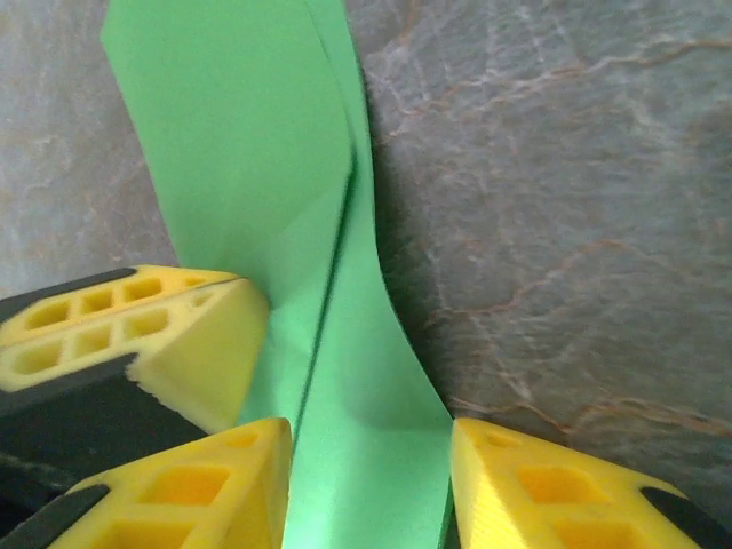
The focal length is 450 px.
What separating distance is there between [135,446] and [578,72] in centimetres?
11.9

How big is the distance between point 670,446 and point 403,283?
0.055 m

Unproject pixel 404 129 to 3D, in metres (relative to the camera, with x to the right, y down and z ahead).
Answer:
(0.007, -0.029, 0.093)

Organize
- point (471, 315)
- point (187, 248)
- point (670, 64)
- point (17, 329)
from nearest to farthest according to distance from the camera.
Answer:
point (670, 64), point (471, 315), point (17, 329), point (187, 248)

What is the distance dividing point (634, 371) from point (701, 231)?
0.077 ft

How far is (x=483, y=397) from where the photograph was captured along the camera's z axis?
0.292 ft

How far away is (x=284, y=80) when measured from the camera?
11.4 centimetres

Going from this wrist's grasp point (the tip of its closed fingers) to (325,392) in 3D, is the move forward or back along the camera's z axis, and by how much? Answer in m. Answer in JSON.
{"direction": "forward", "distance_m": 0.024}

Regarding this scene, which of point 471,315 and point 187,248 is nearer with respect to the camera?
point 471,315

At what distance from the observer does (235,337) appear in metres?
0.118

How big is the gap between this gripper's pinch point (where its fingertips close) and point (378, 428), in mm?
14

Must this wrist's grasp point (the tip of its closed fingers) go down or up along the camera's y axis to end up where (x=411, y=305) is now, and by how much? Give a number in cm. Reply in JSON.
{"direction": "up", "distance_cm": 2.8}

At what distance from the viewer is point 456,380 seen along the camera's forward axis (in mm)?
93

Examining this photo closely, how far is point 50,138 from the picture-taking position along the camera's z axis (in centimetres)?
24.5

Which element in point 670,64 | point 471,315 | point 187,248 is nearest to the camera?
point 670,64

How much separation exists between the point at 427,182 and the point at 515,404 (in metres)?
0.047

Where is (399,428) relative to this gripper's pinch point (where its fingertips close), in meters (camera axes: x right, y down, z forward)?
(0.006, 0.001, 0.010)

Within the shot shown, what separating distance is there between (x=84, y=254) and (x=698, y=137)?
0.863 feet

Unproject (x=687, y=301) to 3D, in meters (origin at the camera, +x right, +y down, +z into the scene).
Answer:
(0.046, 0.004, 0.065)

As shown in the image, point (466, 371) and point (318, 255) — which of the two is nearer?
point (466, 371)

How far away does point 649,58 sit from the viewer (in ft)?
0.209

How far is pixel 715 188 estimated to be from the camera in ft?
0.199

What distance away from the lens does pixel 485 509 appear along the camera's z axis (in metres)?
0.069

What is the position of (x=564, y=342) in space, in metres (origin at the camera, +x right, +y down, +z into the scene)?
(0.034, 0.012, 0.077)

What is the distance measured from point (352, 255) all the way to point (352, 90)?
37 mm

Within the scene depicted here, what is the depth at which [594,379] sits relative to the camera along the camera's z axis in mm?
75
